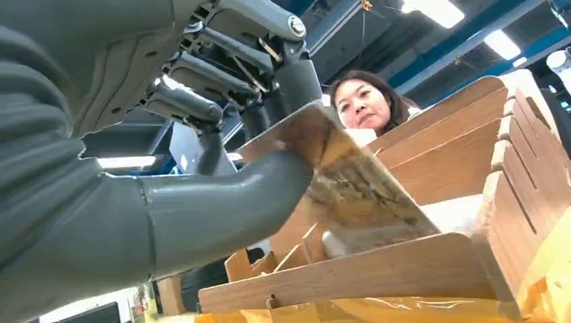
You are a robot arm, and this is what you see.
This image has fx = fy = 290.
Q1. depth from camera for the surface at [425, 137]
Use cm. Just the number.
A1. 20.2

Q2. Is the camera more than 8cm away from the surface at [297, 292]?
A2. Yes

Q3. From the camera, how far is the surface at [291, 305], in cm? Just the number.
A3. 12.6

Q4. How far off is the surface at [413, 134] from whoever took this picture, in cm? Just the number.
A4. 20.9

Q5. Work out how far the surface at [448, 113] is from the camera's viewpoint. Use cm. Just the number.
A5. 19.2

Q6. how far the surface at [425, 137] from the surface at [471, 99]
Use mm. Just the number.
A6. 36

